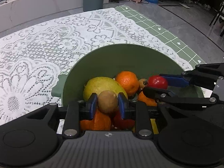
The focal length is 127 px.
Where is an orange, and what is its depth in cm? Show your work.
Position in the image: (127, 82)
Opposite edges: (121, 71), (136, 92)
Apparent size = √((136 − 121)² + (92 − 71)²) = 26 px
Physical size ≈ 4.6 cm
Depth = focal length × physical size ÷ apparent size = 127 × 4.6 ÷ 26 = 22.5 cm
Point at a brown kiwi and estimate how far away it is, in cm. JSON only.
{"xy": [107, 101], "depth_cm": 14.5}
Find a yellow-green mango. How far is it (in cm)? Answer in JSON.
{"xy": [102, 86], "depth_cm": 17.9}
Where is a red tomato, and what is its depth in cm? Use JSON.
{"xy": [157, 82], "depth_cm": 17.5}
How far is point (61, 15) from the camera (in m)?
1.324
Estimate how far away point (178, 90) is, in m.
0.192
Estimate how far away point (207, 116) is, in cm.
7.9
